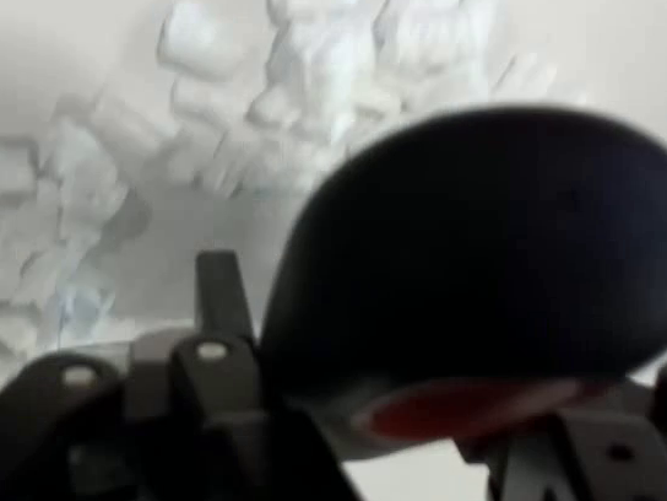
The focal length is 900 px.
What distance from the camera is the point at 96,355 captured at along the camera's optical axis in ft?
0.395

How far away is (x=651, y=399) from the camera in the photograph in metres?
0.132

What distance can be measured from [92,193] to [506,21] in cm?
16.6

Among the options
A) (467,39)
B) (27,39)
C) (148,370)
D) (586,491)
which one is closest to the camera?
(586,491)

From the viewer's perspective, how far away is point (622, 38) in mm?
350

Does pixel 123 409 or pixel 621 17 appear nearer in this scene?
pixel 123 409

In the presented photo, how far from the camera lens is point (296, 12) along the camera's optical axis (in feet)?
1.072

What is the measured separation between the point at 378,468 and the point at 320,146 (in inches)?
5.84

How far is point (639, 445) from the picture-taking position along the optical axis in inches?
4.23

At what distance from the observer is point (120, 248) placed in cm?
34.9

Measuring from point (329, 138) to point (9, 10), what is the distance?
128mm

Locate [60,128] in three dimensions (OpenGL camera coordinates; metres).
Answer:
(-0.103, 0.046, -0.328)

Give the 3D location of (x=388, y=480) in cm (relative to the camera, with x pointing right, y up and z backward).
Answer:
(2.2, -10.0, -40.9)

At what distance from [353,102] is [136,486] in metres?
0.243

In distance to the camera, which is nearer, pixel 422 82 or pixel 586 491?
pixel 586 491

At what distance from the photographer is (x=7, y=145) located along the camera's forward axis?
32.6cm

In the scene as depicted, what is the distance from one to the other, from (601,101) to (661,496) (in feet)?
0.915

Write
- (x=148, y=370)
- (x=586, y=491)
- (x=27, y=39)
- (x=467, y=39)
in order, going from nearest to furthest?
(x=586, y=491) < (x=148, y=370) < (x=27, y=39) < (x=467, y=39)

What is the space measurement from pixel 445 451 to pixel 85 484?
30.9 centimetres

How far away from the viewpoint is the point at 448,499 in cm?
41.7

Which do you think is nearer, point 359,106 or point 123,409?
point 123,409

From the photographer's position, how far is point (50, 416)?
106 mm

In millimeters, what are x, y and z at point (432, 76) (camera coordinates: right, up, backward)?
(35, 64, -344)
